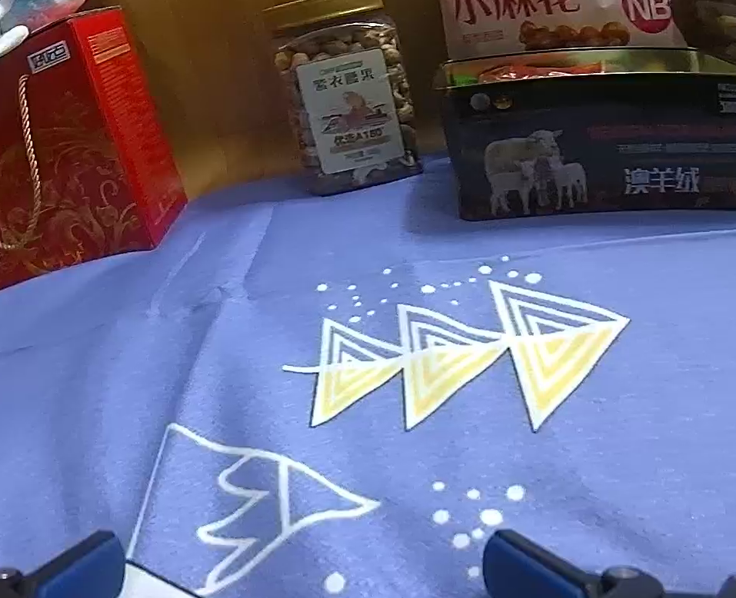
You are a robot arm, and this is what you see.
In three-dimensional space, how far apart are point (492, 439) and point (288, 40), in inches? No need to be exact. Estimated: 13 in.
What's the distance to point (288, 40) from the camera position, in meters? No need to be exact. It's roughly 0.39 m from the lens.
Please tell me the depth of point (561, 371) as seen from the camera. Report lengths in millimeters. Its depth is about 212 mm.
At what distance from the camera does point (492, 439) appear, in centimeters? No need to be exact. It's roughly 19 cm from the lens.
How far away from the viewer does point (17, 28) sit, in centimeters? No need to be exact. Depth: 31 cm.
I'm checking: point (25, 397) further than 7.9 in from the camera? Yes
